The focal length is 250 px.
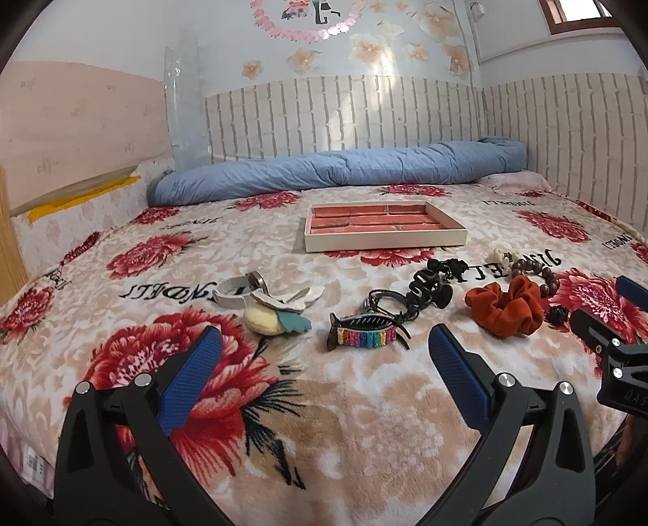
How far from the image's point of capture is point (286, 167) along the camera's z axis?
1.04 metres

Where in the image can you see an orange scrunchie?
(504, 304)

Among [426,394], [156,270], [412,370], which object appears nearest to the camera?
[426,394]

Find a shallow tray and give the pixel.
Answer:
[385, 242]

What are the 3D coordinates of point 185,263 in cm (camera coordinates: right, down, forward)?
(-28.4, 1.2, 45.8)

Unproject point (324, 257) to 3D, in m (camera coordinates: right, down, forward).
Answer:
(0.000, 0.001, 0.446)

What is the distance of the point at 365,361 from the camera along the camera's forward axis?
0.22 m

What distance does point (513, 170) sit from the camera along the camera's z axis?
3.056ft

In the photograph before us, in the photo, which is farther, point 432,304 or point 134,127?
point 134,127

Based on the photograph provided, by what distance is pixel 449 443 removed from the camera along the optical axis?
12.2cm

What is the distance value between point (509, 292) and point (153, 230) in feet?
3.24

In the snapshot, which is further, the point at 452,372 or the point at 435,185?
the point at 435,185

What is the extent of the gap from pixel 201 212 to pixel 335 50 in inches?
47.58

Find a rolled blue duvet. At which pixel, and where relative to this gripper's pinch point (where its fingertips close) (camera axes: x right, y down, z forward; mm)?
[344, 170], offset (89, -409, 901)

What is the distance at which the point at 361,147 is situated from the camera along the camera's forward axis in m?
1.39

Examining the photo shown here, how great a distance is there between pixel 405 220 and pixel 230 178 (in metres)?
0.80

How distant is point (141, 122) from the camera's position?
90.9 cm

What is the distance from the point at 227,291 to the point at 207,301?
0.04 meters

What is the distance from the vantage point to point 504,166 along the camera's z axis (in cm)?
93.0

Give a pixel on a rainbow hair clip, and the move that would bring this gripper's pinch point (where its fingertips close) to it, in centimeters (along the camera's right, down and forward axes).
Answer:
[364,333], offset (3.9, 3.8, 10.1)

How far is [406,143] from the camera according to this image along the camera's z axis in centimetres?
137.2
